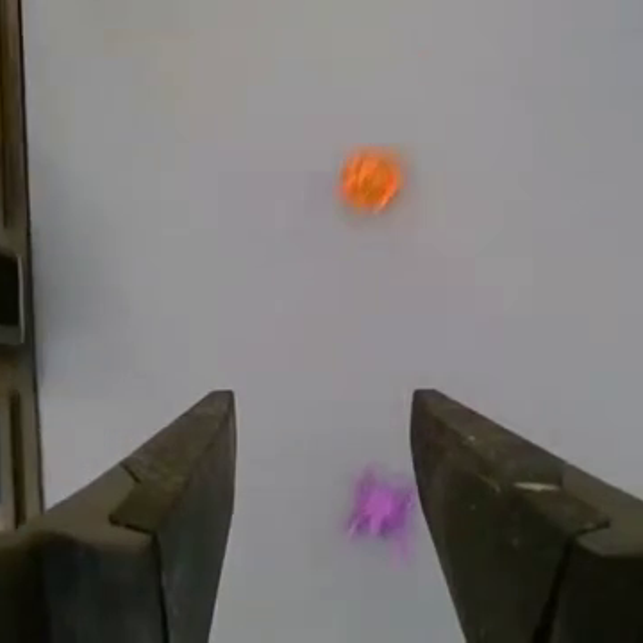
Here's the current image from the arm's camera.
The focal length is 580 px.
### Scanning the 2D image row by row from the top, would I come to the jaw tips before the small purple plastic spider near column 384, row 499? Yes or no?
Yes.

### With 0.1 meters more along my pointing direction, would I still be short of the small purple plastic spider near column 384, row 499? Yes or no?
No.

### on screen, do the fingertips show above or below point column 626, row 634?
Above.

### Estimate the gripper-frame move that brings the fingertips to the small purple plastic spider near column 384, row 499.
0.029 meters right, 0.077 meters down, 0.076 meters forward.

